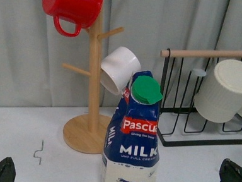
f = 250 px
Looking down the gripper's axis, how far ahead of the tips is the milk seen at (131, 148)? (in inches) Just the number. 5.8
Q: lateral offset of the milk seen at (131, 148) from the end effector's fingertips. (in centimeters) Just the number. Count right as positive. +4.0
